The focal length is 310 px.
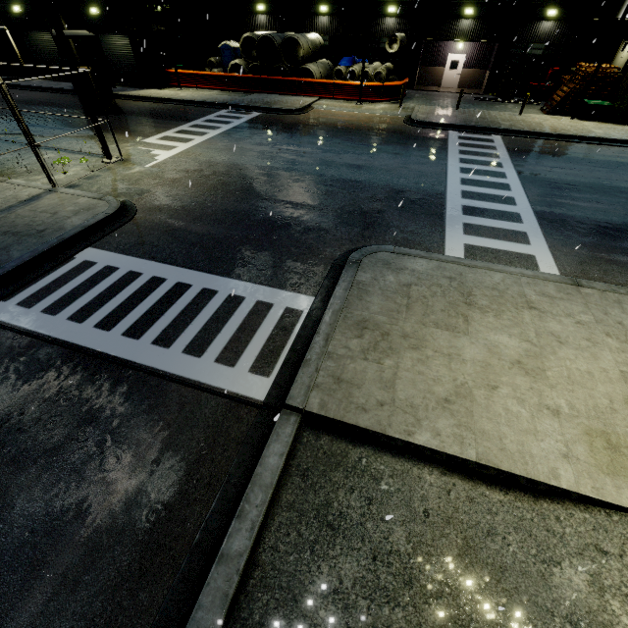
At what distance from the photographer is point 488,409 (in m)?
4.93

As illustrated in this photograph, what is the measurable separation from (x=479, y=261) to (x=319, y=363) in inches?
207

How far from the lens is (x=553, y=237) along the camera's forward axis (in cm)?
950

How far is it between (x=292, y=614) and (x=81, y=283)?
7.78m

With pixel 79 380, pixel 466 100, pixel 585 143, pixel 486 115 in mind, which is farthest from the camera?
pixel 466 100

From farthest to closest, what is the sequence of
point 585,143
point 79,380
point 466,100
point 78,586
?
point 466,100 > point 585,143 > point 79,380 > point 78,586

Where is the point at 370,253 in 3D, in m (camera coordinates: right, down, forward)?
(1.46, -1.57, 8.15)

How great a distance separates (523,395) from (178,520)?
542cm

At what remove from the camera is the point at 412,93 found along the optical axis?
90.4ft

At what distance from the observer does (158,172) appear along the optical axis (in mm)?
12875

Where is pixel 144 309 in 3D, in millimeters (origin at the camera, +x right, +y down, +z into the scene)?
(-3689, -96, 6844)

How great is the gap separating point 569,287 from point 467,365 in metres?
3.92

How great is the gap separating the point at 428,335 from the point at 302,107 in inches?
853

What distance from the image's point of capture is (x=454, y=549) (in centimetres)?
399

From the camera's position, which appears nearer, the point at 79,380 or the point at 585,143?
the point at 79,380

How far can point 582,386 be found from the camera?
208 inches

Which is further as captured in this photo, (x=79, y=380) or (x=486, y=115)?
(x=486, y=115)

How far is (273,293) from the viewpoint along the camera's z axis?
24.0 ft

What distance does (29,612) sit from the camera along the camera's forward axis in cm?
335

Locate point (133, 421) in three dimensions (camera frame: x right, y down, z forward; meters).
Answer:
(-2.84, 1.69, 4.95)

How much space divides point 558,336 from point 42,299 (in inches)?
429

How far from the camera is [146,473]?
439 centimetres

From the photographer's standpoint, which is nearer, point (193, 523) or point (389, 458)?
point (193, 523)
